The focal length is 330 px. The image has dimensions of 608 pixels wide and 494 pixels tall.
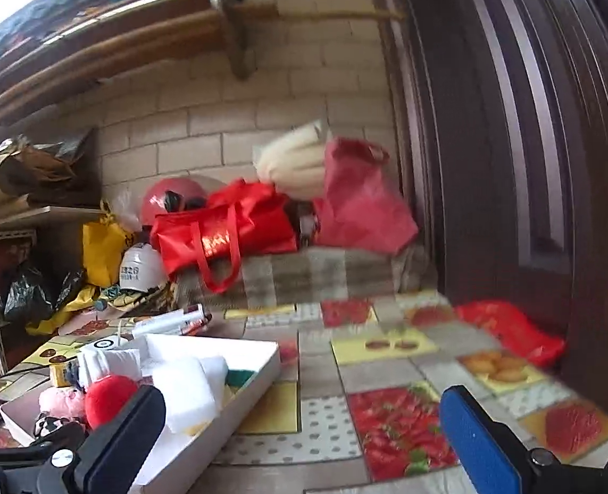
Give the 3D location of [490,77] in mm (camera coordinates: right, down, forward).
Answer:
(541, -520, 762)

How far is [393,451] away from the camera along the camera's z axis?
0.778ft

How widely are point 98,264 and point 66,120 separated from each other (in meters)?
0.819

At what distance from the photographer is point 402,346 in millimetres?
477

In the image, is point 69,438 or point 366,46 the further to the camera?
point 366,46

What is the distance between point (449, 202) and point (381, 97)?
609mm

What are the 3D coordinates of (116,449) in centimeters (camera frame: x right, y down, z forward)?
(-5.1, 5.2, 6.4)

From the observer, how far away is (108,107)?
116.8 centimetres

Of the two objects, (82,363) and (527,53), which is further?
(527,53)

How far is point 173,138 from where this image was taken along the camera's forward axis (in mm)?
1189

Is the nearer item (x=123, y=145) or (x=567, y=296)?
(x=567, y=296)

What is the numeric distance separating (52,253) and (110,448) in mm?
1410

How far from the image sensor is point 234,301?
0.874m

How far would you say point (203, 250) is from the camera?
84.8 cm

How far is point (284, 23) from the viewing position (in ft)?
3.856

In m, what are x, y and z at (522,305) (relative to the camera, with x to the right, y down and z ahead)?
(0.576, 0.134, 0.718)

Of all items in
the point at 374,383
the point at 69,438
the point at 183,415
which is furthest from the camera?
the point at 374,383

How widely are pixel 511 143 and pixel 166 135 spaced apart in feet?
3.930

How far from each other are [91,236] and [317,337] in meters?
0.825

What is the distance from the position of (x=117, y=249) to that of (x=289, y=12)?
37.00 inches

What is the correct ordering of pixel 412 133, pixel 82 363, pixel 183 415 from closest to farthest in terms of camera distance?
pixel 183 415 → pixel 82 363 → pixel 412 133

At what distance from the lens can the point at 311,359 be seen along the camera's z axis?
462 millimetres

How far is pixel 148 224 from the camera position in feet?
3.274
